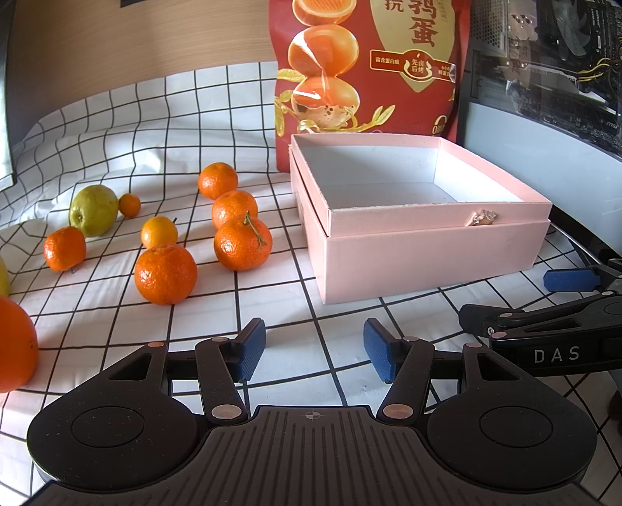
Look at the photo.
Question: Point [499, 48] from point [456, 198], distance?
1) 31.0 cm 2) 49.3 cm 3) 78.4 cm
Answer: 1)

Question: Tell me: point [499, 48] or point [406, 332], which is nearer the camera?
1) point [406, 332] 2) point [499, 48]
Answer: 1)

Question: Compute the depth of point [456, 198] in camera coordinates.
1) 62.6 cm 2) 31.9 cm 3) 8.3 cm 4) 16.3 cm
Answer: 2)

